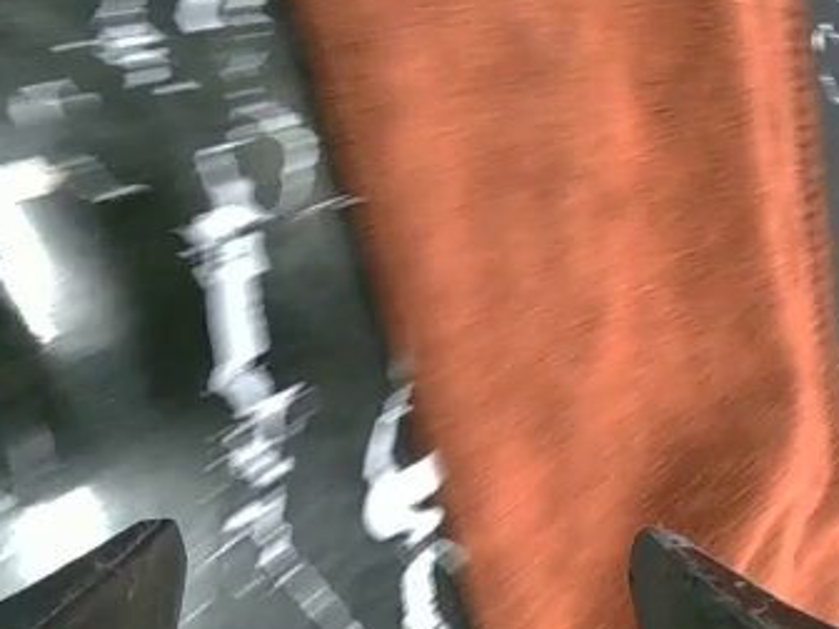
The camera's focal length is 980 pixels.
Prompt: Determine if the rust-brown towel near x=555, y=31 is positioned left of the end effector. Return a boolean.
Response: false

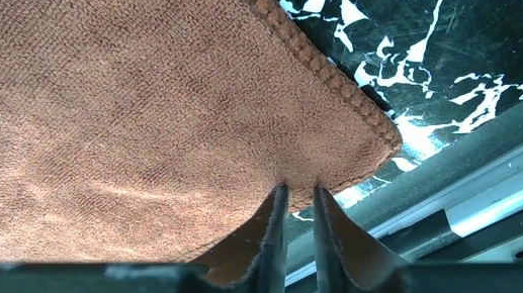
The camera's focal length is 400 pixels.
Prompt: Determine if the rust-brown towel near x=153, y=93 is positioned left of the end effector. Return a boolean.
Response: true

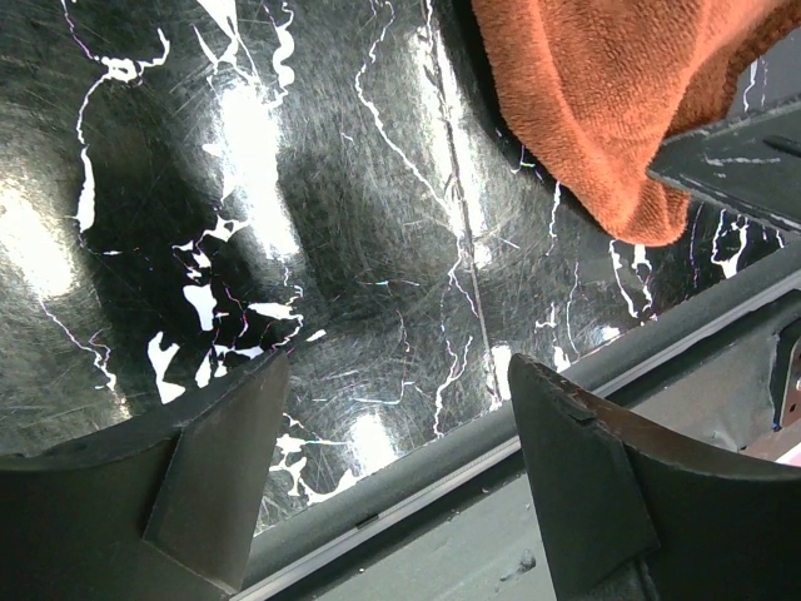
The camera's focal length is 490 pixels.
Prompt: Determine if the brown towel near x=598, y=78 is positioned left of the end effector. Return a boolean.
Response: false

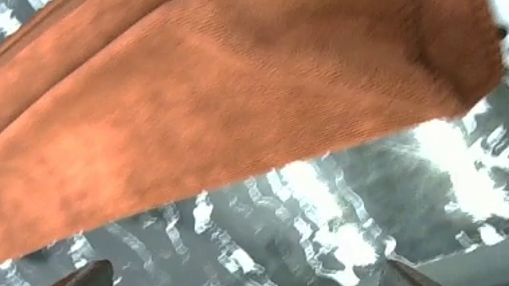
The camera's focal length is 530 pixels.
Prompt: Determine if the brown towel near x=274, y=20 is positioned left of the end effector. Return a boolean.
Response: false

